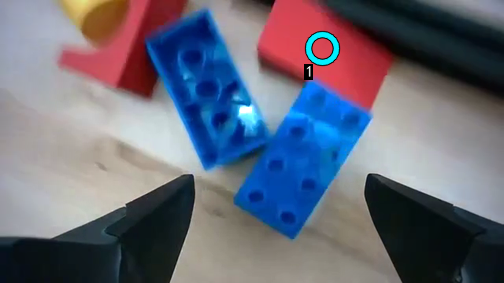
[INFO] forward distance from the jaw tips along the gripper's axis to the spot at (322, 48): 1 inch
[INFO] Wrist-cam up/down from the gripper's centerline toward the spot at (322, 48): up
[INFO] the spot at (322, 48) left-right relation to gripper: right
